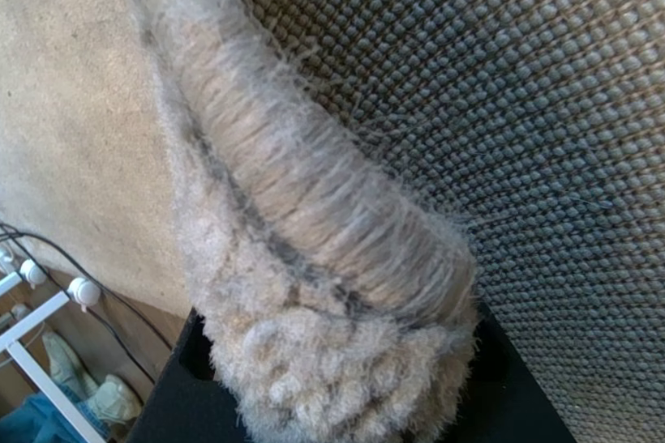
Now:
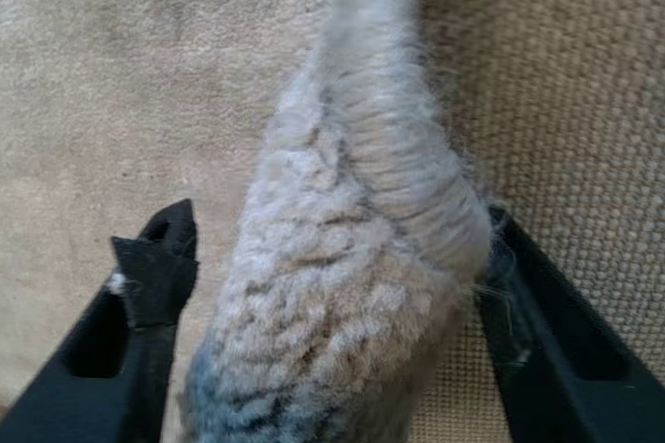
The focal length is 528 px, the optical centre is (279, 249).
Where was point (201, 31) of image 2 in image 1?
out of view
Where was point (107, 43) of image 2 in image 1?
out of view
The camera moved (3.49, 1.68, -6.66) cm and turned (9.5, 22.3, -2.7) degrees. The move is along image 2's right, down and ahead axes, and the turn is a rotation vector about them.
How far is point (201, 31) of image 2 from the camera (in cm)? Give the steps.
In image 1: out of view, so can't triangulate
Estimated depth ~ 29.8 cm
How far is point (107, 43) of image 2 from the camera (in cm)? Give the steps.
In image 1: out of view, so can't triangulate
Estimated depth ~ 32.4 cm
